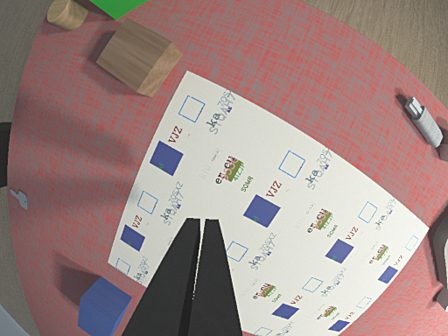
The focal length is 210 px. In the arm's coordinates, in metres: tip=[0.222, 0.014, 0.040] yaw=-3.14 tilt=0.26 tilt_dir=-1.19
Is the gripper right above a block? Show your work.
Block: pixel (139, 57)
Going straight down, the gripper lands at: (215, 200)
Gap right in the image ≈ -0.055 m
Gap up in the image ≈ 0.106 m
Image right, in the arm's axes = (cos(yaw), sin(yaw)) = (cos(-3.14), sin(-3.14)) = (-1.000, -0.002)
Image up, in the arm's axes = (-sin(yaw), cos(yaw)) = (0.002, -1.000)
Move = gap right · image right + gap up · image up = -0.055 · (-1.000, -0.002) + 0.106 · (0.002, -1.000) = (0.055, -0.106) m
Target = tip + move = (0.222, 0.014) + (0.055, -0.106) = (0.277, -0.092) m
Length of the move = √(0.055² + (-0.106)²) = 0.119 m
Lined up (within 0.02 m)? 0.119 ≥ 0.02, so no
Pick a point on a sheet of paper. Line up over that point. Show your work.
Sheet of paper: pixel (269, 213)
Going straight down, the gripper lands at: (215, 200)
Gap right in the image ≈ 0.044 m
Gap up in the image ≈ -0.008 m
Image right, in the arm's axes = (cos(yaw), sin(yaw)) = (cos(-3.14), sin(-3.14)) = (-1.000, -0.002)
Image up, in the arm's axes = (-sin(yaw), cos(yaw)) = (0.002, -1.000)
Move = gap right · image right + gap up · image up = 0.044 · (-1.000, -0.002) + (-0.008) · (0.002, -1.000) = (-0.044, 0.008) m
Target = tip + move = (0.222, 0.014) + (-0.044, 0.008) = (0.178, 0.022) m
Length of the move = √((-0.044)² + 0.008²) = 0.045 m
Lined up before moving (within 0.02 m)? 0.045 ≥ 0.02, so no
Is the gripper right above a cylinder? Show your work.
Cylinder: pixel (67, 13)
Going straight down, the gripper lands at: (215, 200)
Gap right in the image ≈ -0.150 m
Gap up in the image ≈ 0.173 m
Image right, in the arm's axes = (cos(yaw), sin(yaw)) = (cos(-3.14), sin(-3.14)) = (-1.000, -0.002)
Image up, in the arm's axes = (-sin(yaw), cos(yaw)) = (0.002, -1.000)
Move = gap right · image right + gap up · image up = -0.150 · (-1.000, -0.002) + 0.173 · (0.002, -1.000) = (0.150, -0.173) m
Target = tip + move = (0.222, 0.014) + (0.150, -0.173) = (0.372, -0.159) m
Length of the move = √(0.150² + (-0.173)²) = 0.229 m
Lined up (within 0.02 m)? 0.229 ≥ 0.02, so no
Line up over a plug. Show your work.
Plug: pixel (424, 122)
Going straight down, the gripper lands at: (215, 200)
Gap right in the image ≈ 0.183 m
Gap up in the image ≈ 0.081 m
Image right, in the arm's axes = (cos(yaw), sin(yaw)) = (cos(-3.14), sin(-3.14)) = (-1.000, -0.002)
Image up, in the arm's axes = (-sin(yaw), cos(yaw)) = (0.002, -1.000)
Move = gap right · image right + gap up · image up = 0.183 · (-1.000, -0.002) + 0.081 · (0.002, -1.000) = (-0.183, -0.081) m
Target = tip + move = (0.222, 0.014) + (-0.183, -0.081) = (0.039, -0.067) m
Length of the move = √((-0.183)² + (-0.081)²) = 0.200 m
Lined up before moving (within 0.02 m)? 0.200 ≥ 0.02, so no
